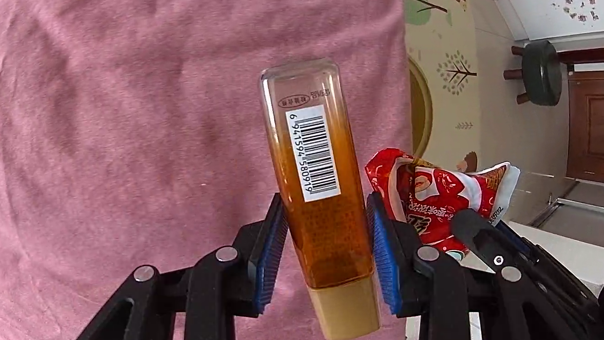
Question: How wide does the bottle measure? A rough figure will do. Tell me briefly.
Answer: Around 3 cm across.

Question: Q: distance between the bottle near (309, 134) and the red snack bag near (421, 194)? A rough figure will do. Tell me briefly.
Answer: Approximately 9 cm.

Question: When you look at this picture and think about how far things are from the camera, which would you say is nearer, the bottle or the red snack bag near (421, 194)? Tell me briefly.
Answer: The closer one is the bottle.

